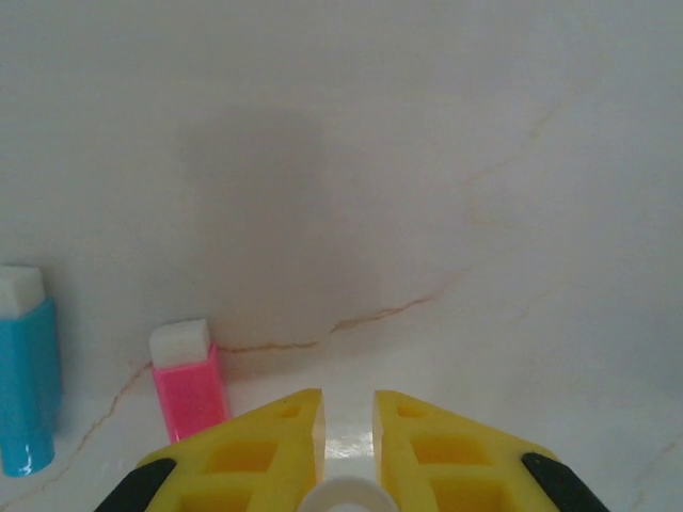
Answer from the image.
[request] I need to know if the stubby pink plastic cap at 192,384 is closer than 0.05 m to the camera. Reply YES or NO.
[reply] NO
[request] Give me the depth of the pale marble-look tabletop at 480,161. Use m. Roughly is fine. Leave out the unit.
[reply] 0.10
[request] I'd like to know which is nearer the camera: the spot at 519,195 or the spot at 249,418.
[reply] spot at 249,418
